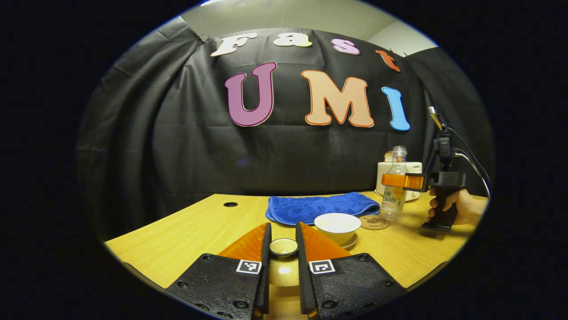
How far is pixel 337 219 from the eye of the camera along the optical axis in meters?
0.235

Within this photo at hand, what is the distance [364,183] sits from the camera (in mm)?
578

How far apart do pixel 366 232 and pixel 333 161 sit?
0.377m

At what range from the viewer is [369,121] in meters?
0.534

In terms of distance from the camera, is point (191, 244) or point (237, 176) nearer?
point (191, 244)

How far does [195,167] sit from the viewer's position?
553 mm

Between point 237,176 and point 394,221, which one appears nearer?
point 394,221

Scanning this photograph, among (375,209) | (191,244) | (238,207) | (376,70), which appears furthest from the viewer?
(376,70)

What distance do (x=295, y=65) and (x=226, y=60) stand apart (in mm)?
385

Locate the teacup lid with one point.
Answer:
[283,247]

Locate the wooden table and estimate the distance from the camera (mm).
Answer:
(177, 240), 180 mm

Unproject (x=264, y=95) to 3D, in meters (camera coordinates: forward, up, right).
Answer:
(0.475, 0.286, -0.070)

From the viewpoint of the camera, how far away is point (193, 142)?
21.36 inches

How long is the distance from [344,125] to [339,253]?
0.572 metres

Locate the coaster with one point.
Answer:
[375,222]

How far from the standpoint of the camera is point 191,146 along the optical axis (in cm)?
53.7

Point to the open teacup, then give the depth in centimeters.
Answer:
[337, 226], 21.0 centimeters

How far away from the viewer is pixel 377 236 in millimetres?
212

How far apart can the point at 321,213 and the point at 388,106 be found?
673 millimetres

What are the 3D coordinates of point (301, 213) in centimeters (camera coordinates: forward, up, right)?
(34.3, -14.6, 4.6)

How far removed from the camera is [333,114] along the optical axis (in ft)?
1.746
